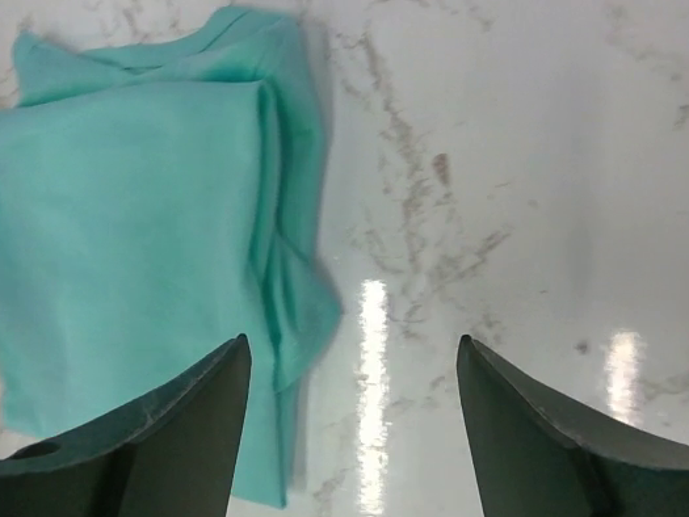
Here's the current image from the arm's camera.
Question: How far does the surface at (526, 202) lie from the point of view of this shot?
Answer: Approximately 0.213m.

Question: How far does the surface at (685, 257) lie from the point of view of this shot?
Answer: Approximately 0.191m.

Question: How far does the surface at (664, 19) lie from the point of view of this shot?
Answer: Approximately 0.194m.

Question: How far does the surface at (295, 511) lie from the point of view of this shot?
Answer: Approximately 0.256m.

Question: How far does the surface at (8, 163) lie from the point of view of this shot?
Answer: Approximately 0.285m.

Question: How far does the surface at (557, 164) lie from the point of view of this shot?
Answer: Approximately 0.209m.

